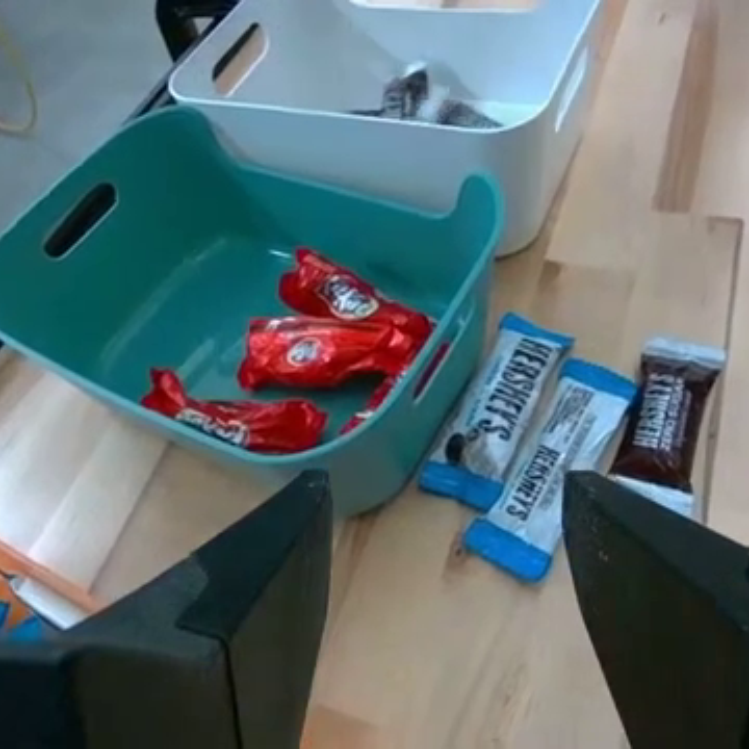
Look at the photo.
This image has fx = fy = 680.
If the camera rolled a half turn around its lens axis, which side of the image would the dark bar at 673,406 be on, left or right?
A. right
B. left
B. left
Which half of a non-mirrored copy of this photo contains the dark bar at 673,406, left or right?
A. right
B. left
A. right
